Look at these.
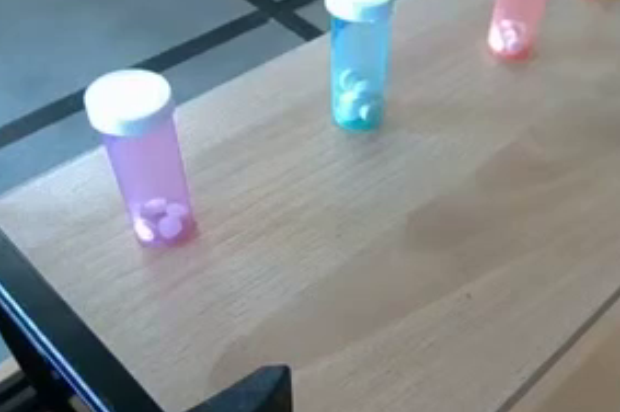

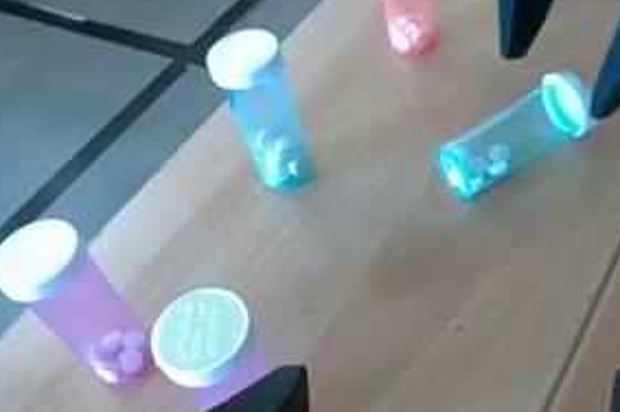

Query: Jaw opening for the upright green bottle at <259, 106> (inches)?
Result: I'd estimate 0.9 in.
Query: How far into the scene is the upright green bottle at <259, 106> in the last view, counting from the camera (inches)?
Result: Around 10.4 in.
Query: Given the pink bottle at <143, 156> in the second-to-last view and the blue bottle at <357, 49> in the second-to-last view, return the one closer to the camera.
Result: It's the pink bottle.
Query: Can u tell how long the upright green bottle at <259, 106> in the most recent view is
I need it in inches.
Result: It comes to about 2.6 in.
